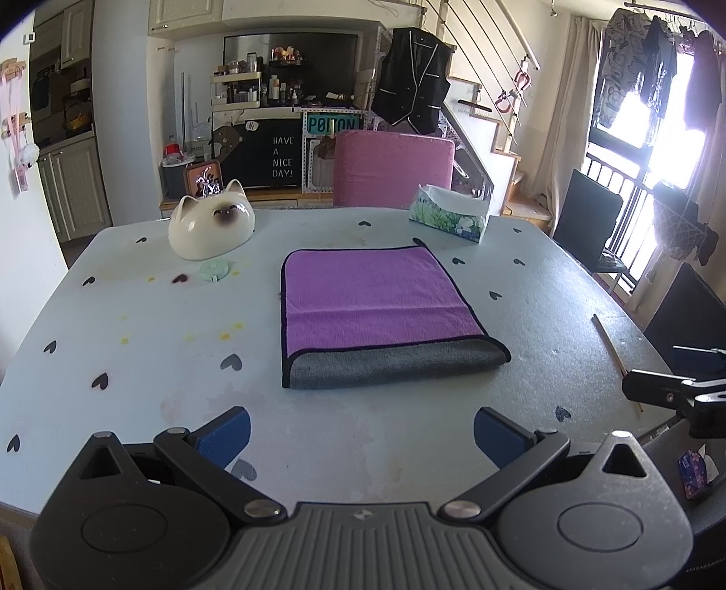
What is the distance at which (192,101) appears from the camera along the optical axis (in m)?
1.817

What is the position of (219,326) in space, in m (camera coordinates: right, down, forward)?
(-0.198, -0.006, 0.442)

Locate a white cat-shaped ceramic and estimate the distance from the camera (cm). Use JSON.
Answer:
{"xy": [211, 227], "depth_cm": 53.2}

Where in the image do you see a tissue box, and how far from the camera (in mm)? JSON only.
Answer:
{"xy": [449, 213], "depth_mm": 686}

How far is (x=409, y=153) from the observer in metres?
1.805

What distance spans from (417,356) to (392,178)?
174.6cm

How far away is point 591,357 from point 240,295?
57.5 cm

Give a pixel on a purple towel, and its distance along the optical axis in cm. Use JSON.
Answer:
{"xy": [372, 295], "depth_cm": 51.8}

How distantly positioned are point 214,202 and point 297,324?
11.45 inches

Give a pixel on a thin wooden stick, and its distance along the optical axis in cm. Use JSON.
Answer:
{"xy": [616, 358], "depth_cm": 46.7}

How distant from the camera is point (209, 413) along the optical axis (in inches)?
13.37

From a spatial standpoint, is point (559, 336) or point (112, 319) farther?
point (559, 336)

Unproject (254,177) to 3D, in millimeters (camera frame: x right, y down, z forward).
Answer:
(-716, -1020, 2009)

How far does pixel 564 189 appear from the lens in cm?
240.0

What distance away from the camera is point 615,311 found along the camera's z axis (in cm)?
58.0

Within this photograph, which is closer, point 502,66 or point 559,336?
point 559,336

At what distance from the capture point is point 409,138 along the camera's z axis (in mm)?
1753

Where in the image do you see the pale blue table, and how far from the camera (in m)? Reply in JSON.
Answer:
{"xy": [136, 327], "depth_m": 0.420}

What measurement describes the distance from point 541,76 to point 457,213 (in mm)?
2680

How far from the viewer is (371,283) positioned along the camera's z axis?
540mm

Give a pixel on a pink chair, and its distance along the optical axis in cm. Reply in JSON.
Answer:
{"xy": [393, 168], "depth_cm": 184.3}

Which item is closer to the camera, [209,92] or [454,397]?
[454,397]

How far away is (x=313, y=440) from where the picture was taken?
33.4 cm
